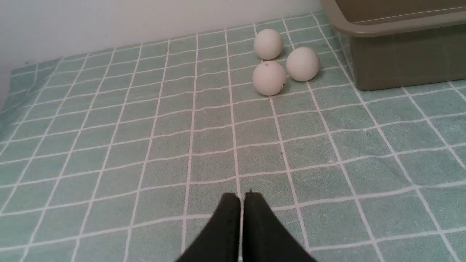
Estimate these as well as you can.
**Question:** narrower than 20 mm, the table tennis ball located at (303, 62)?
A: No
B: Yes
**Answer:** A

